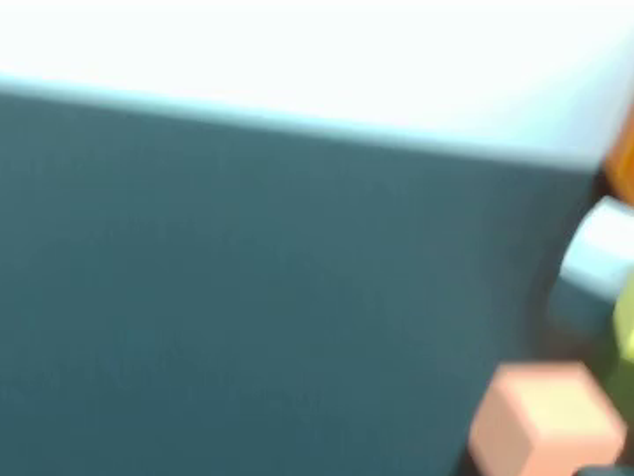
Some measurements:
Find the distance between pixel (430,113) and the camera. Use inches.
26.7 in
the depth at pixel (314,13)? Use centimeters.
63.1 cm
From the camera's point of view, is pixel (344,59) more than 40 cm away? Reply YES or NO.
YES
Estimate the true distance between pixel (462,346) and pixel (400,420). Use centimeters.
6.9 cm
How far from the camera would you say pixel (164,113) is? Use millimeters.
630 mm
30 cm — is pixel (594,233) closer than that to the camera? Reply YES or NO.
NO
